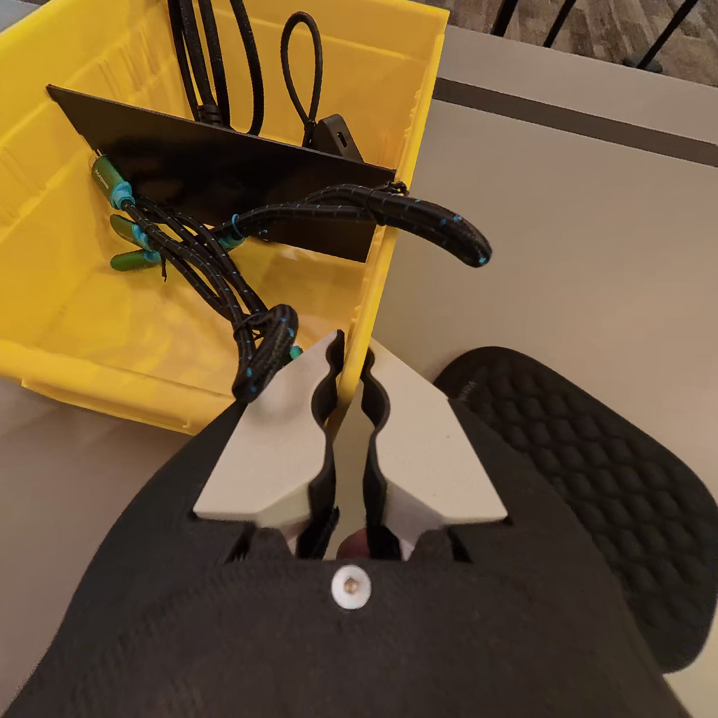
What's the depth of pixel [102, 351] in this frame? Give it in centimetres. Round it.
Roughly 20 cm from the viewpoint.
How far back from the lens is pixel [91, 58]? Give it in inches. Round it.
It's 8 in away.
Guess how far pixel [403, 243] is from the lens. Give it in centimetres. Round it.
I'd estimate 27 cm.
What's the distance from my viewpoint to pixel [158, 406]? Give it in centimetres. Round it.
Somewhere near 14 cm.
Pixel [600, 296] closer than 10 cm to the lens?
no
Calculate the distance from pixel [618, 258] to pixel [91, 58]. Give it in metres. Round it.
I get 0.42 m.
